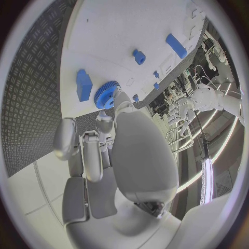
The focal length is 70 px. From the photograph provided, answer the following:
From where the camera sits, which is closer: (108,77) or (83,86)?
(83,86)

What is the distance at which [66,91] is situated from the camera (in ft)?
0.259

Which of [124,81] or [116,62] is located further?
[124,81]

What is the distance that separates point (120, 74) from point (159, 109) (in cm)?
210.6

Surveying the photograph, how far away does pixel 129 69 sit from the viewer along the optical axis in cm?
12.2

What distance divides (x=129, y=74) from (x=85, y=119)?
158 mm

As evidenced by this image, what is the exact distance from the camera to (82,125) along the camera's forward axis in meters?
0.208

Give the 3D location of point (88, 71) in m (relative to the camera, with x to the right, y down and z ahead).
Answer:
(-0.044, -0.056, 0.077)

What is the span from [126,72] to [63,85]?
0.110 m

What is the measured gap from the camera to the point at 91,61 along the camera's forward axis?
0.068 meters

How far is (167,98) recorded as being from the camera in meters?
1.728

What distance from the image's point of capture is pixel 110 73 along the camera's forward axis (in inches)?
4.16

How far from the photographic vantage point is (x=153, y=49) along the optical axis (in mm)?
97

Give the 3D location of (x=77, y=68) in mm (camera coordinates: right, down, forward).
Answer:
(-54, -54, 64)

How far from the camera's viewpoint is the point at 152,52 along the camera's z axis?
0.105 meters

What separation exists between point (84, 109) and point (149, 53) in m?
0.165

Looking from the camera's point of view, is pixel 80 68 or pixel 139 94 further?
pixel 139 94
